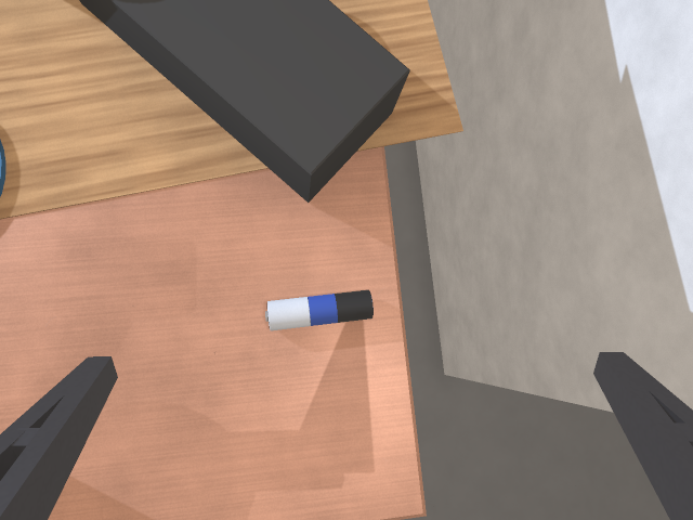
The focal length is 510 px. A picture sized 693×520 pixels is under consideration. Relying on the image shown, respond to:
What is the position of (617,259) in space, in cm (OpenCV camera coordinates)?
(25.2, -0.1, 47.7)

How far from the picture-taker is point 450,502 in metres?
1.032

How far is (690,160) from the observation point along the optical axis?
0.383 metres

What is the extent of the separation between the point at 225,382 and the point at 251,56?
0.150 metres

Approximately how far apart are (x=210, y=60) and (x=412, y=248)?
90.9 centimetres

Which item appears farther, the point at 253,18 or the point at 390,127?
the point at 390,127

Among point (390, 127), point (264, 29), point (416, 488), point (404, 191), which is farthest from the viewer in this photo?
point (404, 191)

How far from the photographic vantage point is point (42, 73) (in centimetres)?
26.0

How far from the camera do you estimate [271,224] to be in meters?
0.260

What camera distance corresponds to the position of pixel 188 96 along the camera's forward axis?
262mm

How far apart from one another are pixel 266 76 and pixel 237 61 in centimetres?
1.4

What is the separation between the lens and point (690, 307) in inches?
15.55

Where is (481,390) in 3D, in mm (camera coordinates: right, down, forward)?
(282, 273, 1073)

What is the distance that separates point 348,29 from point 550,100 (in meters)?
0.416

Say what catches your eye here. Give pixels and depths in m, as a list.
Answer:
- battery (319,310): 0.242 m
- box (270,75): 0.223 m

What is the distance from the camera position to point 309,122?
0.725 ft

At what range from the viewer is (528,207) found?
64.1 centimetres

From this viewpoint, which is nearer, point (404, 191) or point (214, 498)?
point (214, 498)
